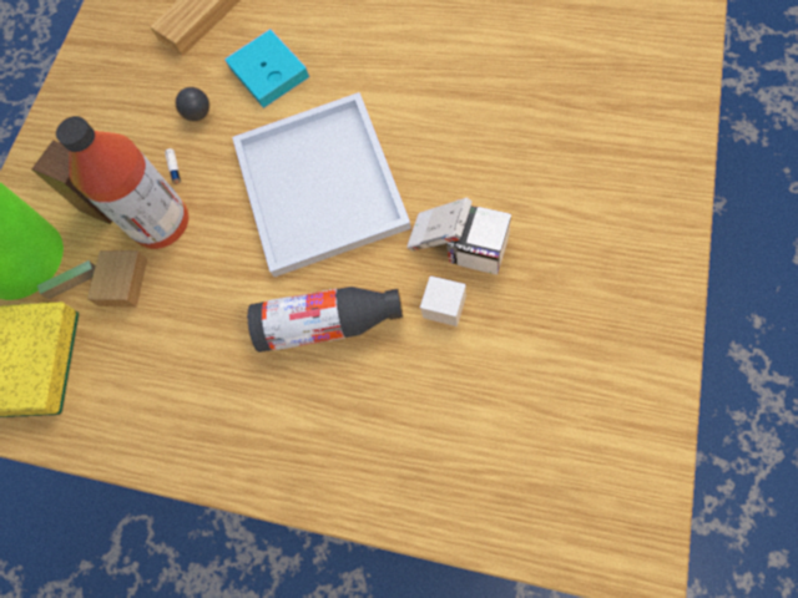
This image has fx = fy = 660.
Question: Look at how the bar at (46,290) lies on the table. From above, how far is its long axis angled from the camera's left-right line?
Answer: approximately 27 deg

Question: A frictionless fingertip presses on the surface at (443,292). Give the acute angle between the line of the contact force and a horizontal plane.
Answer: approximately 90 deg

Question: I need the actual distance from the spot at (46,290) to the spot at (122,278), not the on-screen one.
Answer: approximately 4 inches

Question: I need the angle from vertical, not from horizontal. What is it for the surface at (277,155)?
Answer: approximately 90 deg

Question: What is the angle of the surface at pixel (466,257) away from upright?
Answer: approximately 0 deg

